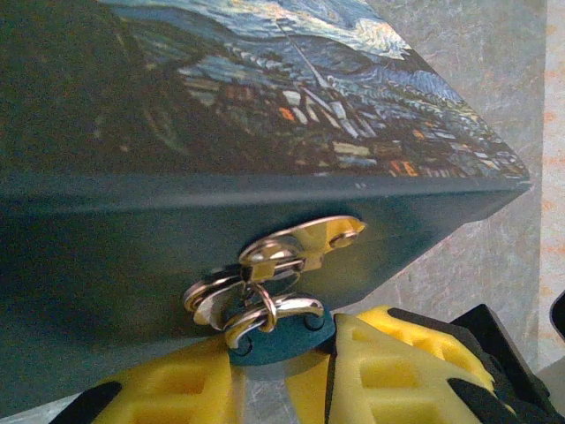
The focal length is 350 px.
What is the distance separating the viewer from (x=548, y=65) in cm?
55.9

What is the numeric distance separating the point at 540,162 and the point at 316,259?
0.593m

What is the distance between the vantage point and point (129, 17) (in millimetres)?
56

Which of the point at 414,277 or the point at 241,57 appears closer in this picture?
the point at 241,57

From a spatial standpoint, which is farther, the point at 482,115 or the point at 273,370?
the point at 482,115

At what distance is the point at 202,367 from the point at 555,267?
666mm

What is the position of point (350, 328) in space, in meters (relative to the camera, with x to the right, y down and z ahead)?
(0.018, 0.029, 0.086)

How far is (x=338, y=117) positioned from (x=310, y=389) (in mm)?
75

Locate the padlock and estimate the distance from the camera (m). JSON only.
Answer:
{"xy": [284, 336], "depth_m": 0.073}

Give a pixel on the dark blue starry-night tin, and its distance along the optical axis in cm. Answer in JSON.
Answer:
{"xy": [265, 97], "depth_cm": 5.9}

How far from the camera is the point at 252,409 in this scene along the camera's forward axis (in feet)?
0.664

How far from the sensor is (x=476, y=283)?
384 millimetres

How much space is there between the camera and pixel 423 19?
0.306m

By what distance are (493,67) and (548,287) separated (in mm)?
378

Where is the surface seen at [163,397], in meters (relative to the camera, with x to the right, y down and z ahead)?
(-0.020, 0.032, 0.060)

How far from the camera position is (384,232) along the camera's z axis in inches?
2.94

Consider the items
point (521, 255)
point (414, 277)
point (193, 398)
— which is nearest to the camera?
point (193, 398)

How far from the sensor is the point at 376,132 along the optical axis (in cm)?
7.0

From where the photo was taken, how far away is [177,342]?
0.279 ft

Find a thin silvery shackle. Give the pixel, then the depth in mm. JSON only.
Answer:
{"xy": [281, 306], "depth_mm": 69}

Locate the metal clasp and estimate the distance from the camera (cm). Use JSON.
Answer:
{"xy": [300, 243], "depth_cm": 5.7}
